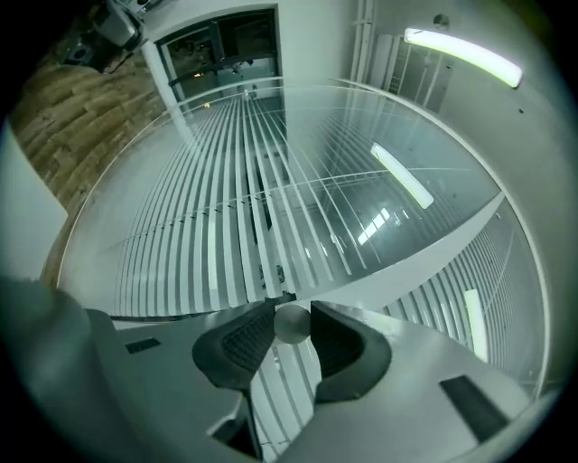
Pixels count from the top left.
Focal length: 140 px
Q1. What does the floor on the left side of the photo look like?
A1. It has a brown wood-plank pattern.

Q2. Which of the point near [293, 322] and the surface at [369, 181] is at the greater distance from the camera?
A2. The surface at [369, 181].

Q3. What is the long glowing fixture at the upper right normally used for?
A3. Lighting the room

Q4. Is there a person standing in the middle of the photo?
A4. No, there isn't.

